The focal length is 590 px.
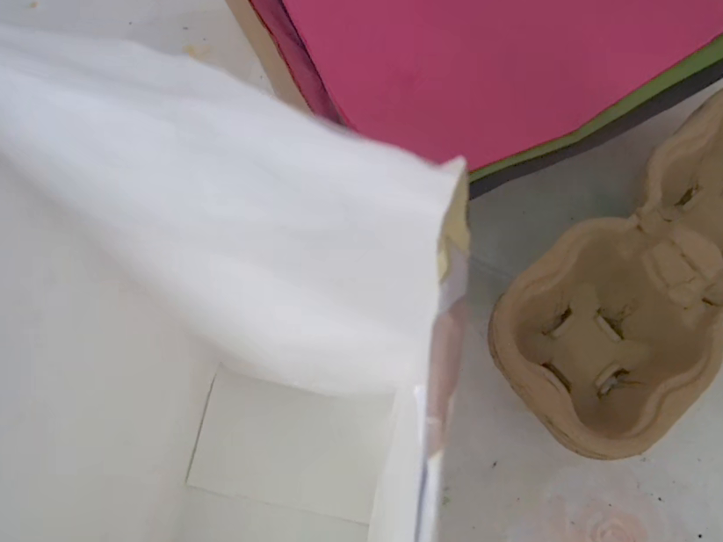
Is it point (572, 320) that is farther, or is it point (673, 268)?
point (572, 320)

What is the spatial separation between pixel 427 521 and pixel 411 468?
13mm

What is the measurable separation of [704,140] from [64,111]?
0.317m

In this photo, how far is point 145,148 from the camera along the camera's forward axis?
0.410 feet

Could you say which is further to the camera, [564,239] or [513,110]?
[513,110]

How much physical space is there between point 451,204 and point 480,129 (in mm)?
229

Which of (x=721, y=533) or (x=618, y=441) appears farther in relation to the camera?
(x=721, y=533)

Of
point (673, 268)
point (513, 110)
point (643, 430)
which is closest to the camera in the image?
point (643, 430)

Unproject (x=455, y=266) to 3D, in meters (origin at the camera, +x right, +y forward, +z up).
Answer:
(0.016, 0.100, 0.000)

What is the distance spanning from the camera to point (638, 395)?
29.3cm

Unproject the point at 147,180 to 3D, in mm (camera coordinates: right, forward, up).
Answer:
(-46, 137, 17)

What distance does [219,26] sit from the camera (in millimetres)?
426

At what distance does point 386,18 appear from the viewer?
1.194ft

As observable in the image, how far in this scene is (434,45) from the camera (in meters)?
0.355

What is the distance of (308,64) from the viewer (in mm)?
360

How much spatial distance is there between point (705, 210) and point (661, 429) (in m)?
0.147

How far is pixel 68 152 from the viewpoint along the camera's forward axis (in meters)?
0.137

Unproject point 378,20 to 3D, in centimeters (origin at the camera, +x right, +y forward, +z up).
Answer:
(1.1, 36.4, 12.8)

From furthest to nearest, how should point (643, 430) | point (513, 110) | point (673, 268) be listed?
point (513, 110), point (673, 268), point (643, 430)

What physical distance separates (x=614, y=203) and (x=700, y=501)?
17.8cm

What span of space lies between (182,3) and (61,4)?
7.8cm

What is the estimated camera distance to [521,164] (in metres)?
0.314

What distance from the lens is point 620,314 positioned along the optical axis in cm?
32.9
